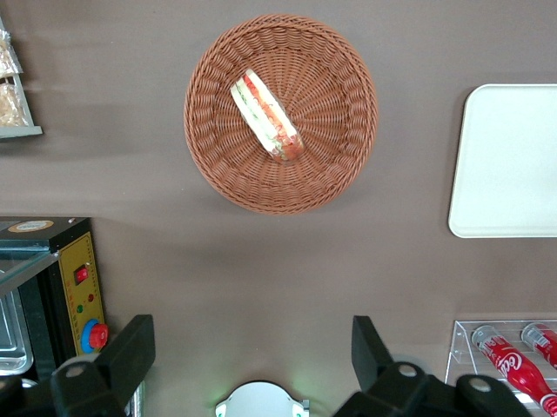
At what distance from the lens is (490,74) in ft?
1.79

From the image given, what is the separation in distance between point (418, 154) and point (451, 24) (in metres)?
0.20

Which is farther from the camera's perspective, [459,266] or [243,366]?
[243,366]

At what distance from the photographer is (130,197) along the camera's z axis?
1.959 feet

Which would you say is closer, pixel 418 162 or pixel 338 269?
pixel 418 162

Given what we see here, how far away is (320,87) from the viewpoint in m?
0.54

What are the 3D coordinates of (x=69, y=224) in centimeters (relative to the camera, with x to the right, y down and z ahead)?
(-35.2, 1.9, 55.8)

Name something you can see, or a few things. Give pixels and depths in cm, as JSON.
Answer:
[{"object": "round reddish-brown wicker basket", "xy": [339, 165], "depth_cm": 55.5}, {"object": "flat cream tray", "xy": [509, 165], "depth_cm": 58.8}, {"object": "sandwich", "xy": [265, 116], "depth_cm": 46.3}, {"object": "yellow panel", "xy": [75, 277], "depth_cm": 55.0}]

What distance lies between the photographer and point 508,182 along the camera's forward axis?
0.60 meters

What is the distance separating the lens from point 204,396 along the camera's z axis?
719 millimetres

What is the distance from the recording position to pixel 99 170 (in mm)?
583

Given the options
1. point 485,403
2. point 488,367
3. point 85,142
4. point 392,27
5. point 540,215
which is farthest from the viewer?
point 488,367

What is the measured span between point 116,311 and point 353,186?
0.52m

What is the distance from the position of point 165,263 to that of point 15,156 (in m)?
0.31

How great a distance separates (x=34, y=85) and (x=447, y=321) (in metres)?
0.86

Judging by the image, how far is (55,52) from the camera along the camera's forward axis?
532 mm

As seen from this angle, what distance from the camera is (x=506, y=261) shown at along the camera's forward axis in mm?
640

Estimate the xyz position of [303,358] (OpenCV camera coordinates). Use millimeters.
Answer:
(46, 300, 695)
